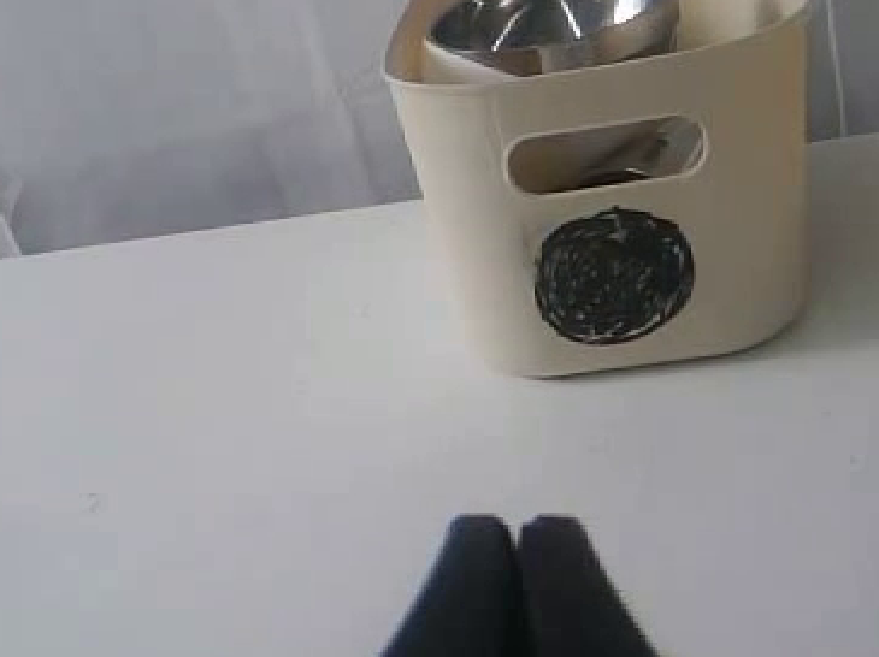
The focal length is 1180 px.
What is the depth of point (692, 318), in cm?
49.8
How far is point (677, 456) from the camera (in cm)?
46.0
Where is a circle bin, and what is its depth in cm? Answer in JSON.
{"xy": [596, 277], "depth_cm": 48.8}
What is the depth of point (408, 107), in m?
0.468
